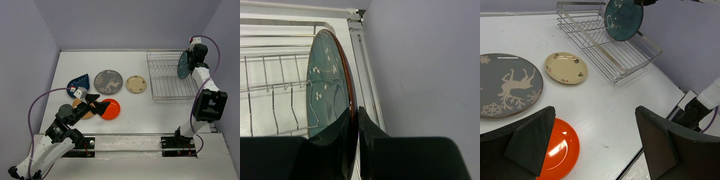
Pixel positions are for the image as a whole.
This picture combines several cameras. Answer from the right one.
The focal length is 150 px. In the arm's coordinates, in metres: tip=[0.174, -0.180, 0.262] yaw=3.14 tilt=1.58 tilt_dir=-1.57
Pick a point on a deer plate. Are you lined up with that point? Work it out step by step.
Deer plate: at (506, 84)
Spot straight below the gripper: (559, 166)
Offset right in the image: about -0.177 m
Offset up in the image: about 0.187 m
Image right, in the arm's axes = (cos(yaw), sin(yaw)) = (cos(3.14), sin(3.14)) = (-1.000, 0.002)
Image up, in the arm's axes = (-sin(yaw), cos(yaw)) = (-0.002, -1.000)
Move = offset right * image right + offset up * image up = -0.177 * (-1.000, 0.002) + 0.187 * (-0.002, -1.000) = (0.177, -0.187) m
Goal = tip + move = (0.174, -0.180) + (0.177, -0.187) = (0.351, -0.367) m
Distance to move = sqrt(0.177^2 + (-0.187)^2) = 0.257 m
Lined up (within 0.02 m)? 0.257 >= 0.02, so no
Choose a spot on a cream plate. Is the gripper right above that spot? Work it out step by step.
Cream plate: at (566, 68)
Spot straight below the gripper: (559, 166)
Offset right in the image: about -0.030 m (as if seen from straight overhead; perspective puts the point's pixel right of the landing spot)
Offset up in the image: about 0.318 m
Image right, in the arm's axes = (cos(yaw), sin(yaw)) = (cos(3.14), sin(3.14)) = (-1.000, 0.002)
Image up, in the arm's axes = (-sin(yaw), cos(yaw)) = (-0.002, -1.000)
Move = offset right * image right + offset up * image up = -0.030 * (-1.000, 0.002) + 0.318 * (-0.002, -1.000) = (0.029, -0.318) m
Goal = tip + move = (0.174, -0.180) + (0.029, -0.318) = (0.203, -0.498) m
Distance to move = sqrt(0.029^2 + (-0.318)^2) = 0.319 m
Lined up (within 0.02 m)? 0.319 >= 0.02, so no
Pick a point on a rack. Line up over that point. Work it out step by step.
Rack: at (592, 41)
Spot straight below the gripper: (559, 166)
Offset right in the image: about 0.033 m
Offset up in the image: about 0.376 m
Image right, in the arm's axes = (cos(yaw), sin(yaw)) = (cos(3.14), sin(3.14)) = (-1.000, 0.002)
Image up, in the arm's axes = (-sin(yaw), cos(yaw)) = (-0.002, -1.000)
Move = offset right * image right + offset up * image up = 0.033 * (-1.000, 0.002) + 0.376 * (-0.002, -1.000) = (-0.034, -0.376) m
Goal = tip + move = (0.174, -0.180) + (-0.034, -0.376) = (0.140, -0.556) m
Distance to move = sqrt((-0.034)^2 + (-0.376)^2) = 0.378 m
Lined up before moving (within 0.02 m)? 0.378 >= 0.02, so no
